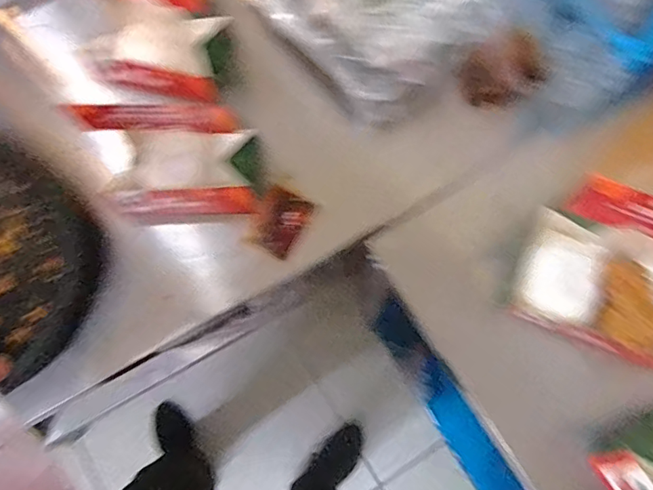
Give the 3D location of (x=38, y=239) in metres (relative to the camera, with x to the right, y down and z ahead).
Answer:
(-0.345, -0.007, 0.631)

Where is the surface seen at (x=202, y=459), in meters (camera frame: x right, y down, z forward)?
(-0.314, 0.552, 1.327)

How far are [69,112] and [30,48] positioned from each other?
1.096ft

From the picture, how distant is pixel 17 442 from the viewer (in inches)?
12.45

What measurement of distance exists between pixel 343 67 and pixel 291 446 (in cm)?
100.4

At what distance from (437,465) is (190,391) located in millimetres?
672

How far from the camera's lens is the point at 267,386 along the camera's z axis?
1343mm

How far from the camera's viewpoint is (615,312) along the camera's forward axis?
500mm

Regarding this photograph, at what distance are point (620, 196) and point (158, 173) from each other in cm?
52.2

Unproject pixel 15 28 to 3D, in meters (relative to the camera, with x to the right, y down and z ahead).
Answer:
(-0.453, -0.318, 0.765)

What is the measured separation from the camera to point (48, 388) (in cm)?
61.7

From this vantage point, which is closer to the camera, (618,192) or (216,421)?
(618,192)

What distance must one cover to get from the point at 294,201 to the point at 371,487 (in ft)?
3.105

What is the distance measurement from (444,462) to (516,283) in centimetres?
94.6

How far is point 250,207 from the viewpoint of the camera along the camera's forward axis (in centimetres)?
65.3

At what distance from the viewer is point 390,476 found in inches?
50.74

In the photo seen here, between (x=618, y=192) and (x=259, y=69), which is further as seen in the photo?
(x=259, y=69)

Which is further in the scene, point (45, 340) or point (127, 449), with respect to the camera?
point (127, 449)

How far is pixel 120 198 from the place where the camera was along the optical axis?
0.631 meters

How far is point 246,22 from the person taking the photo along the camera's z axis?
2.200ft

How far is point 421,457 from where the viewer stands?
1297 mm

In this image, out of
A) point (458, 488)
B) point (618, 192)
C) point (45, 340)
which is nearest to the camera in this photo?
point (618, 192)

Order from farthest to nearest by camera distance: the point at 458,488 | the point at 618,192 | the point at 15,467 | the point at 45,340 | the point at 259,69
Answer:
1. the point at 458,488
2. the point at 259,69
3. the point at 45,340
4. the point at 618,192
5. the point at 15,467
